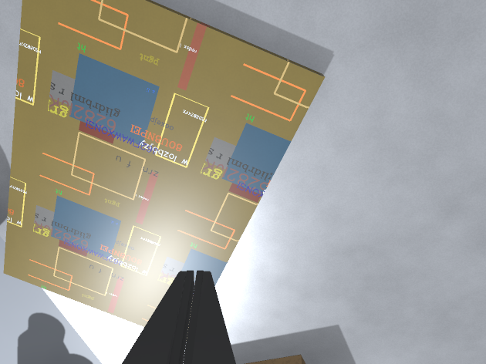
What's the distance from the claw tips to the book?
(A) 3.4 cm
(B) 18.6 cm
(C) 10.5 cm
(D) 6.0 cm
C
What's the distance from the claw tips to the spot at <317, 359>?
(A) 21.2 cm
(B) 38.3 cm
A
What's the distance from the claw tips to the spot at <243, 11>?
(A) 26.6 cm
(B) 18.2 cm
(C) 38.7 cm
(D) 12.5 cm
D
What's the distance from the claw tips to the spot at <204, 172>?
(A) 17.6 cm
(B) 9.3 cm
B
